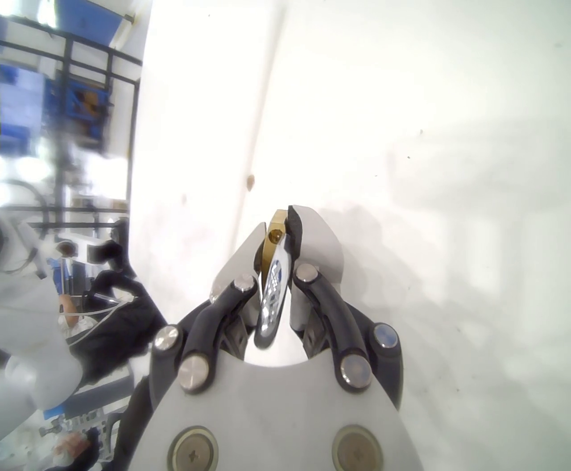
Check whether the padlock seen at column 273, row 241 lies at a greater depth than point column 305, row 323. yes
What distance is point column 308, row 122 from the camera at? 147 mm
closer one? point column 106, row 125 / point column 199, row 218 point column 199, row 218
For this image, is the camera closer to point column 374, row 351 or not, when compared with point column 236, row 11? yes
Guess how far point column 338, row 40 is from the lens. 130 mm
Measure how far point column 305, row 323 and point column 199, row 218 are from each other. 205 mm
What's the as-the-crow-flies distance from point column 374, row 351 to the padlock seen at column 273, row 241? 63 mm
